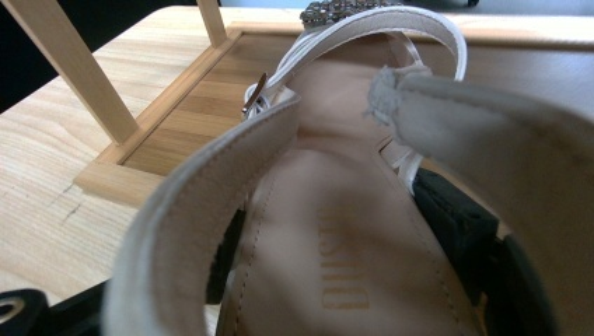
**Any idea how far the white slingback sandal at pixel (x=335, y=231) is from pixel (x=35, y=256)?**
18.5 cm

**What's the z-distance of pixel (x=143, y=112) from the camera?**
22.9 cm

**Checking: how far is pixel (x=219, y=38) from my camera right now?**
28.4 cm

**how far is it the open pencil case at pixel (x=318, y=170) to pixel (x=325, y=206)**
no open pencil case visible

